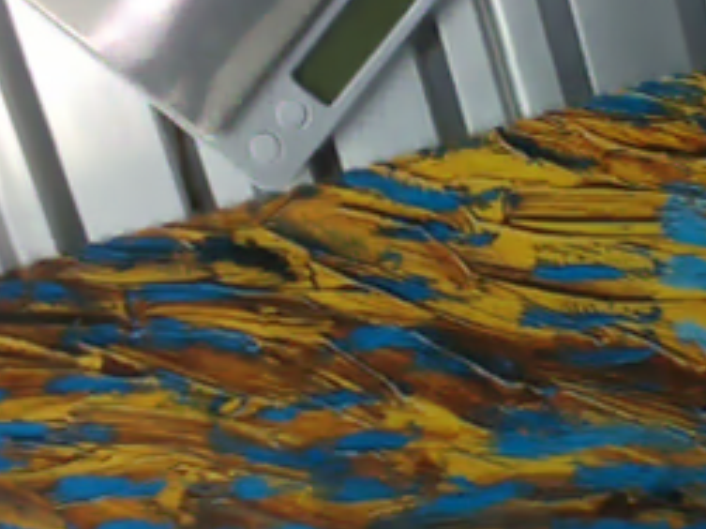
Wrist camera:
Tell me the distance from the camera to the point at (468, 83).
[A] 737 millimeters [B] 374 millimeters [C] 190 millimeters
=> [B]
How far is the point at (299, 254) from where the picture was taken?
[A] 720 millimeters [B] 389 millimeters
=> [B]
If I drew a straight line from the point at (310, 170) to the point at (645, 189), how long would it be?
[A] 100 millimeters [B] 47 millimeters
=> [A]
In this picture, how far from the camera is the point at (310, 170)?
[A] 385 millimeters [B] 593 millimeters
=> [A]
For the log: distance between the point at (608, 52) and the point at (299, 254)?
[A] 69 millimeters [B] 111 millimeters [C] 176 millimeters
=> [B]
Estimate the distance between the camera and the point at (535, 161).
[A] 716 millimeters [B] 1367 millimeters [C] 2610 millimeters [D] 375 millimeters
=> [D]
